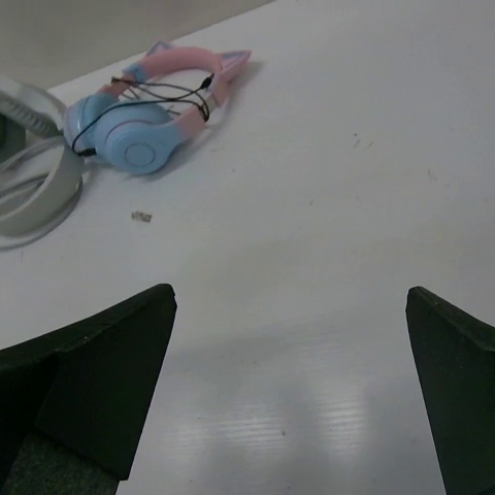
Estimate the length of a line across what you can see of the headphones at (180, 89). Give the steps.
True size ≈ 21.3 cm
Edges: (91, 155), (232, 51)
Apparent size = √((232 − 91)² + (155 − 51)²) = 175 px
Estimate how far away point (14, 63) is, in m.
0.609
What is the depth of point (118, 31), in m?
0.583
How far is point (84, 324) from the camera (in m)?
0.104
